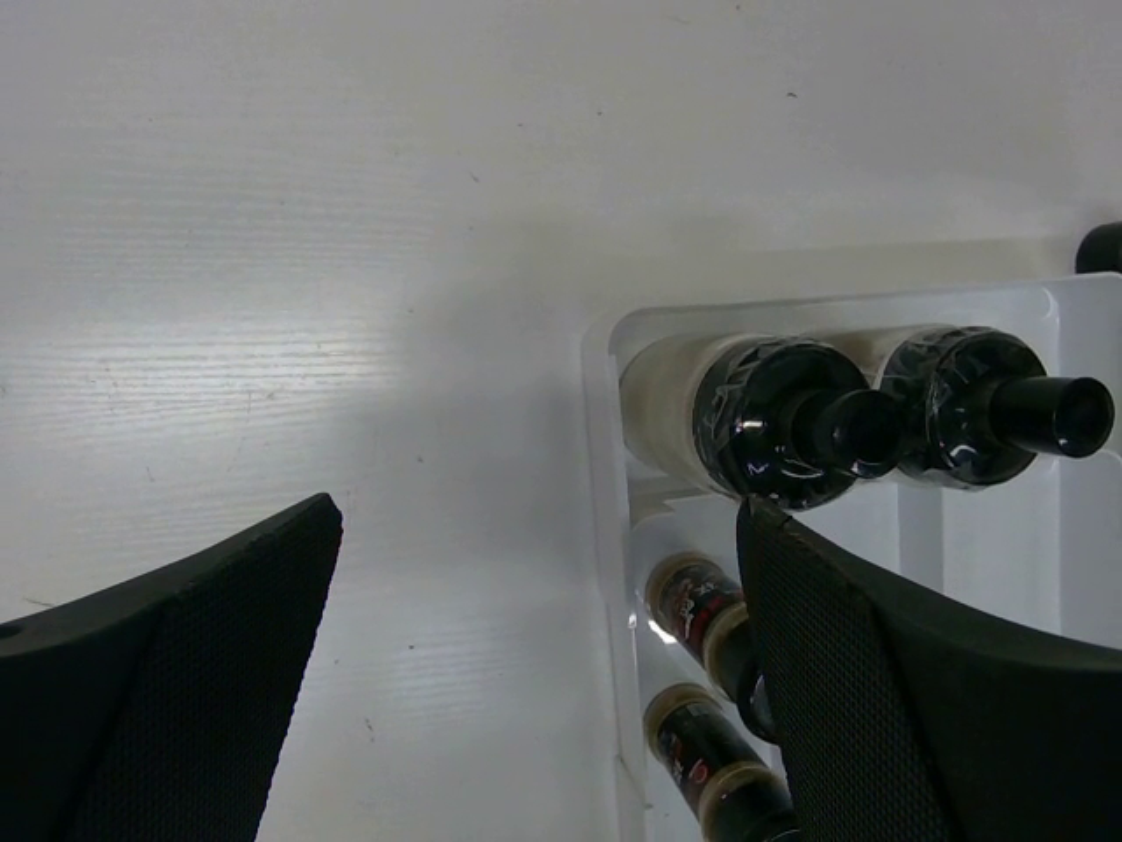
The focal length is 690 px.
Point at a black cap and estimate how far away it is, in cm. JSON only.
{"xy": [1061, 416], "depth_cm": 20.4}
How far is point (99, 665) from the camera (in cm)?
7.2
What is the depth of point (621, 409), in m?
0.321
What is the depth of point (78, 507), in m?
0.281
